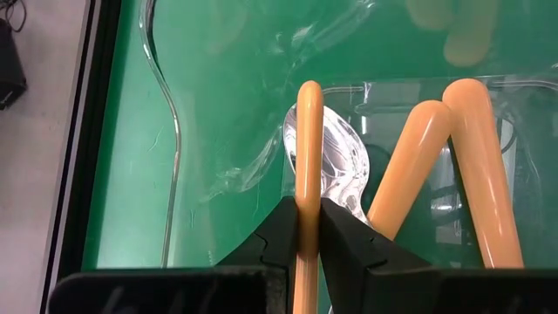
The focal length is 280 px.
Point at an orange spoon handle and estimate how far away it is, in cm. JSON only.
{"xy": [425, 134], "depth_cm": 13.4}
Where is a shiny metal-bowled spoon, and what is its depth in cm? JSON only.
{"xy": [345, 164], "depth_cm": 14.1}
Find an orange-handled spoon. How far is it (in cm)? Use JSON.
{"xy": [310, 97], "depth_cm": 9.7}
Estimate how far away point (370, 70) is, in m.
0.161
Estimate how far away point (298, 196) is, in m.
0.097
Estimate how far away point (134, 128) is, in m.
0.223
